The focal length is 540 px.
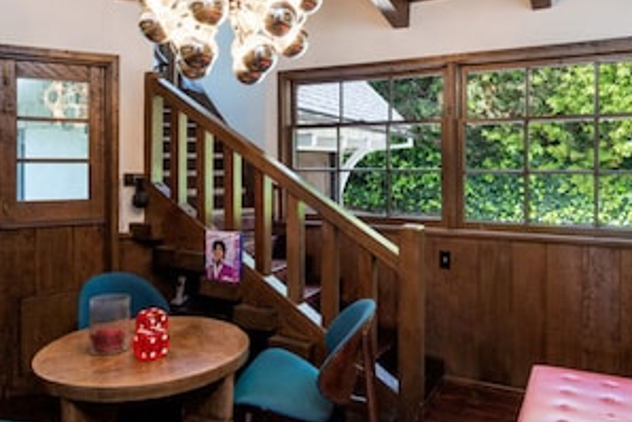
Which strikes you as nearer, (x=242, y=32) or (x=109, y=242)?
(x=242, y=32)

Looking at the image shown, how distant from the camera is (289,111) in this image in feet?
14.3

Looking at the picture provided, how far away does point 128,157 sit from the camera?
361cm

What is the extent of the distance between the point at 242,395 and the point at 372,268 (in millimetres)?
945

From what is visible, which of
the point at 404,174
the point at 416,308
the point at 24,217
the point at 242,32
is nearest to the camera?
the point at 242,32

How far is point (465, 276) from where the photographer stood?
373cm

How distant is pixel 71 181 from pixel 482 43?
2900 mm

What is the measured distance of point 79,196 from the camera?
354 centimetres

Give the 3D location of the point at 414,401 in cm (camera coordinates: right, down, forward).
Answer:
(50, 97, 284)

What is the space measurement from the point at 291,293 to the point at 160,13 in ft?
5.31

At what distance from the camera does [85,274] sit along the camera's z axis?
356 centimetres

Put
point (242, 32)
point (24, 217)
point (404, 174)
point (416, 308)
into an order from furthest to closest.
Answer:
point (404, 174), point (24, 217), point (416, 308), point (242, 32)

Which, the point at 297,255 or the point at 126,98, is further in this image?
the point at 126,98

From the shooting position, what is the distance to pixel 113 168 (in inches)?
141

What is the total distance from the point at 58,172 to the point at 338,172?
6.62 feet

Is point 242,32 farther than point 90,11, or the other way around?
point 90,11

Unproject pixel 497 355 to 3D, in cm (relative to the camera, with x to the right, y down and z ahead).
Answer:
(119, 94, 364)

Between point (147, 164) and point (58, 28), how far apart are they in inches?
40.8

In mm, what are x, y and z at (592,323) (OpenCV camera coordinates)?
(1692, 676, 3376)

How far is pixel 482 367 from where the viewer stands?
145 inches

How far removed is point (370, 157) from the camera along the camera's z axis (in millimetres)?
4116

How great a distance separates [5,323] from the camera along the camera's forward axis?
3.33m

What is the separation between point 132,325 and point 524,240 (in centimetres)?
245
